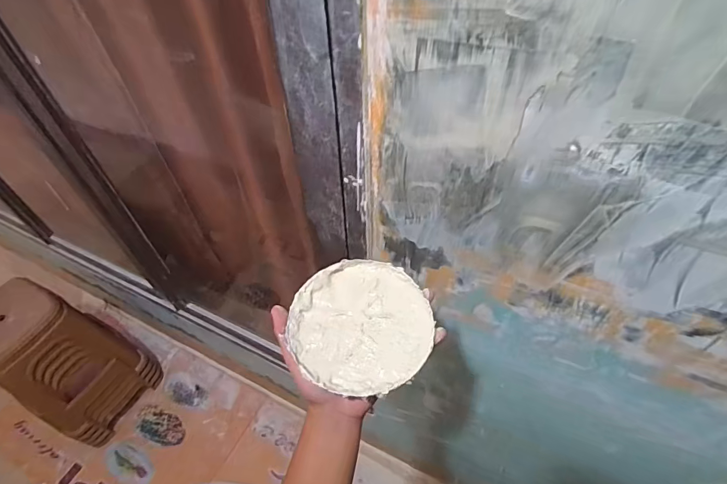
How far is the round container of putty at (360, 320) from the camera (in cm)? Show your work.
Endpoints: (285, 328), (435, 328)
True size ≈ 16.0 cm
Size in pixels = 435 - 285 = 150 px
Focal length ≈ 400 px
Distance = focal length · true size / size in pixels = 400 · 16.0 / 150 = 42.7 cm
